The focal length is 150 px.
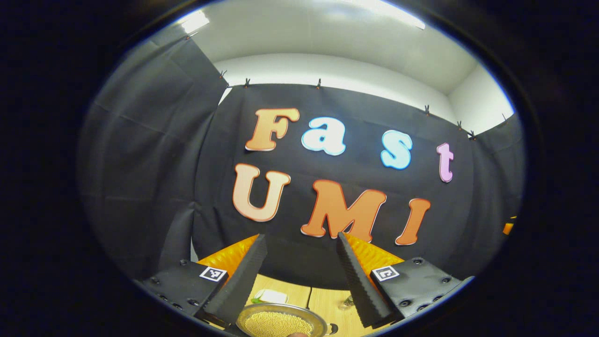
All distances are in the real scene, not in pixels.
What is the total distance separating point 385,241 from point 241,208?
20.60 inches

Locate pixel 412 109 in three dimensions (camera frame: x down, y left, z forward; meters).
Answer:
(-0.271, -0.447, 0.412)

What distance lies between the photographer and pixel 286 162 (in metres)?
0.48

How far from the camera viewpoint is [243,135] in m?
0.54

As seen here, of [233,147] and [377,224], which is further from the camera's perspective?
[233,147]

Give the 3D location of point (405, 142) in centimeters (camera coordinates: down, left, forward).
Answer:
(-10.8, -36.9, 41.0)

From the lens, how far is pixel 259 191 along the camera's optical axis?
49.0cm

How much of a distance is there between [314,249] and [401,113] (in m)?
0.65

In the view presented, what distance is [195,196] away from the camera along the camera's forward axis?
52.3cm

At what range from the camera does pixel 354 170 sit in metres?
0.44

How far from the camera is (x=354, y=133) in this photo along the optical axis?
1.479 ft

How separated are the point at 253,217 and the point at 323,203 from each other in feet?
0.81

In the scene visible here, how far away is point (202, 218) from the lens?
0.51 metres

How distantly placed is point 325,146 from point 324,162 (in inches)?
2.33

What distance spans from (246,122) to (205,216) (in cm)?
48.1

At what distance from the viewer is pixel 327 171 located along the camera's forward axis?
45.2cm

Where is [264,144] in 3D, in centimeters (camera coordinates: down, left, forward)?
(-10.2, 12.5, 51.1)

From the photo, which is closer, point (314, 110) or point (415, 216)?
point (415, 216)

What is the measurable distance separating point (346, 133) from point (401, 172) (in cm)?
23.9

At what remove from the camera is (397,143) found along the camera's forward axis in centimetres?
41.7
